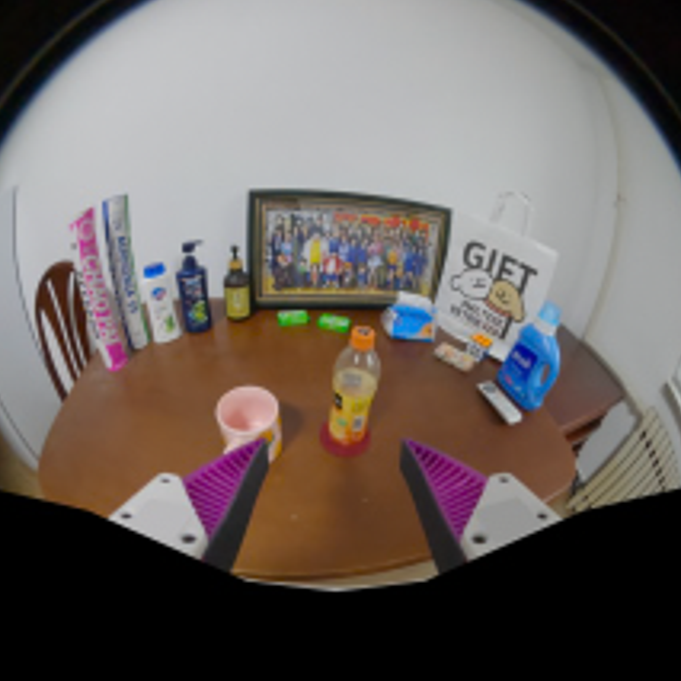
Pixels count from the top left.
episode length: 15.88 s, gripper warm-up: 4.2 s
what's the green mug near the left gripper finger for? the mug near the left gripper finger is pink, not green, and i can't tell what it's for.
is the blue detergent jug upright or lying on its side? upright
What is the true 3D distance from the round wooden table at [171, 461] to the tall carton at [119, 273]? Approx. 43.7 cm
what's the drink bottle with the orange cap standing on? a red round coaster
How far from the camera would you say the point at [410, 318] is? Approx. 74.9 cm
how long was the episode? the episode was 15.88 s long.
